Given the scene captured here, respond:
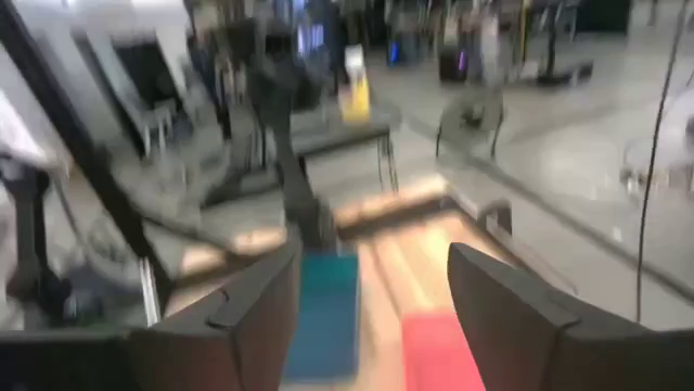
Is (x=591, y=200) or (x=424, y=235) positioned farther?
(x=591, y=200)

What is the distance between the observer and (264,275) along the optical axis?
0.258ft

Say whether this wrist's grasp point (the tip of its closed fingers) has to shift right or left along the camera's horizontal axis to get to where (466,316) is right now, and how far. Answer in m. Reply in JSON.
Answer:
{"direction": "right", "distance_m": 0.022}

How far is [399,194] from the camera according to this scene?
99.7 centimetres

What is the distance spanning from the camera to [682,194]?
2080mm

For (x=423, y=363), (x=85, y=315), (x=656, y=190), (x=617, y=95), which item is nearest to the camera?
(x=423, y=363)

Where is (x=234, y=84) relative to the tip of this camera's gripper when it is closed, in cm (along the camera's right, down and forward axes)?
(-15.7, -17.2, 36.3)

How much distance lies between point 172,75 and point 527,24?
4.421 m

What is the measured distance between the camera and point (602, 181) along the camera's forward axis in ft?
7.800

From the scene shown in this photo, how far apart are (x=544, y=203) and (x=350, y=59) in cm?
180.5

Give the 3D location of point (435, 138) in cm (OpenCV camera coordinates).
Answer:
(95.0, -62.2, 366.1)

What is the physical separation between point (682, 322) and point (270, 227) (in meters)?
1.687

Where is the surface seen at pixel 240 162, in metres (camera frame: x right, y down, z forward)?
(-0.377, -0.130, 1.278)

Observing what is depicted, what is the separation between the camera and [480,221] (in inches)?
31.27

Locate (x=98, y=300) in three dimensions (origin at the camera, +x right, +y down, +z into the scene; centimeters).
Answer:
(-59.2, 24.5, 84.1)

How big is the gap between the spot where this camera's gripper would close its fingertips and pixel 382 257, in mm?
694

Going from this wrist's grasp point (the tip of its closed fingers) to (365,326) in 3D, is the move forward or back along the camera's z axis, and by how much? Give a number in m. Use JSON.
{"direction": "forward", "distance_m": 0.523}

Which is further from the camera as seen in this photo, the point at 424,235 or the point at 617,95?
the point at 617,95

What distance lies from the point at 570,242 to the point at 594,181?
73.4 cm

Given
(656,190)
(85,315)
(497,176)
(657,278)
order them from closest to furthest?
(85,315), (657,278), (656,190), (497,176)

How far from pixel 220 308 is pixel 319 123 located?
124.1cm

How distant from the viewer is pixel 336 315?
0.633 metres

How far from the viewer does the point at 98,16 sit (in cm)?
405.5

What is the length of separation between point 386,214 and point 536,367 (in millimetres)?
864

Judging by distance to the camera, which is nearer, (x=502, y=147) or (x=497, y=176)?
(x=497, y=176)

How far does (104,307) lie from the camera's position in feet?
2.679

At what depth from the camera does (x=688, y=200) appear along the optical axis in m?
2.030
